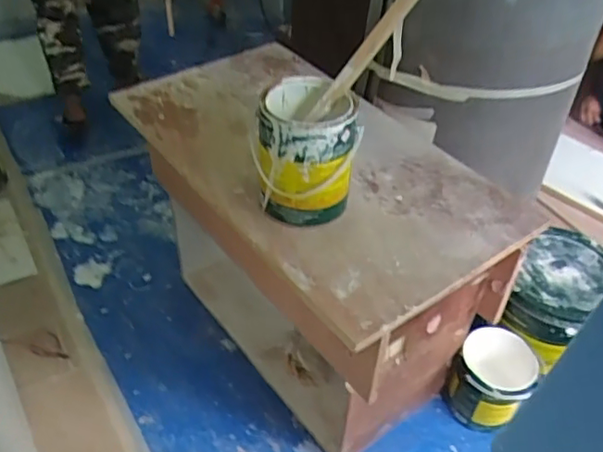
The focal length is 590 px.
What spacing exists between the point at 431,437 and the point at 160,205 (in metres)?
1.16

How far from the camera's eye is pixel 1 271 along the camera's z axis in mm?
1807

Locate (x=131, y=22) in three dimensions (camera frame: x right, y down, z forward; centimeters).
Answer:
(-65.5, -78.1, 226.9)

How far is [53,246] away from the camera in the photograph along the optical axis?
1.90 metres

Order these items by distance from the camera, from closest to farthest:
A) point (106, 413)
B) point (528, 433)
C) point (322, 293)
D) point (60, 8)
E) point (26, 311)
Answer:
point (528, 433) → point (322, 293) → point (106, 413) → point (26, 311) → point (60, 8)

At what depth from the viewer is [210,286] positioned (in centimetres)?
172.6

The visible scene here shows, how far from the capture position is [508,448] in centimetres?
37.5

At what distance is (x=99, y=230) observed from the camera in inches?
76.82

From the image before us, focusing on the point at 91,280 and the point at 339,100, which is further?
the point at 91,280

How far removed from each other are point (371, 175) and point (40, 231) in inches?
50.99

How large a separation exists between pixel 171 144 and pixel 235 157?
0.14m

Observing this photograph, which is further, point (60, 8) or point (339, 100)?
point (60, 8)

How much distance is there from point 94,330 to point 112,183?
0.67m

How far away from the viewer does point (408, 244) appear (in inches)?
40.17

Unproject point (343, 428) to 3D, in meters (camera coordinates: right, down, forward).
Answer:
(0.094, 0.457, 1.335)

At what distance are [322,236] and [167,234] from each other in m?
0.99

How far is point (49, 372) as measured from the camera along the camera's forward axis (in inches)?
60.12

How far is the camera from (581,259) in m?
1.51

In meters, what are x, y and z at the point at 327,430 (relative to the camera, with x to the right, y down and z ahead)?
(0.061, 0.480, 1.389)

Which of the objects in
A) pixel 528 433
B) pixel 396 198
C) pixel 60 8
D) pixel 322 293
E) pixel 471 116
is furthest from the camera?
pixel 60 8

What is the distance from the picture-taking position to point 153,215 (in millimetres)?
2044

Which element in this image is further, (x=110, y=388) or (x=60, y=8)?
(x=60, y=8)

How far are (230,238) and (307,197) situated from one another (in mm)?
217
